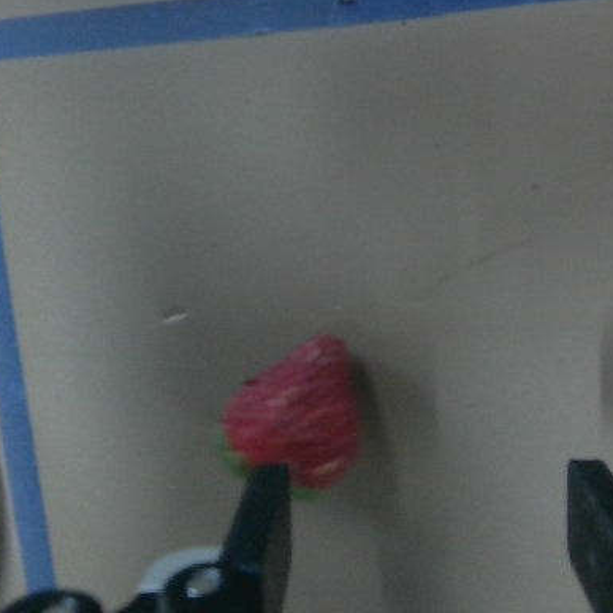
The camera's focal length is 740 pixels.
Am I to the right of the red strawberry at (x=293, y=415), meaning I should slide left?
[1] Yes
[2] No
1

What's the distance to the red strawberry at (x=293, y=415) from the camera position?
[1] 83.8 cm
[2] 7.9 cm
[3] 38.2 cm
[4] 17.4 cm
4

